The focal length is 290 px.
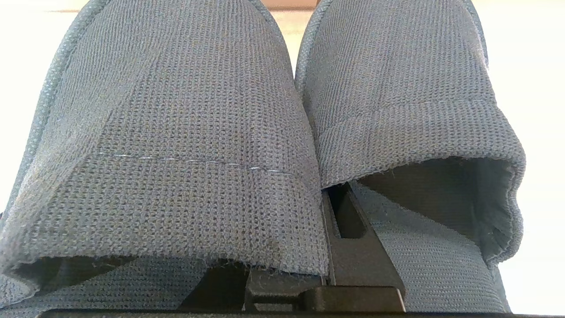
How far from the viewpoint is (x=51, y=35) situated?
0.559 meters

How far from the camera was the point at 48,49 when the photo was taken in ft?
1.829

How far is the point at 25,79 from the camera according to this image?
56.1cm

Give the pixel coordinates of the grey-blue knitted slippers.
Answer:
(176, 132)

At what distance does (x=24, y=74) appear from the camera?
1.832 feet

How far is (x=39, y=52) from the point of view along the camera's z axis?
1.842ft

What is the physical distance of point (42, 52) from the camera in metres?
0.560
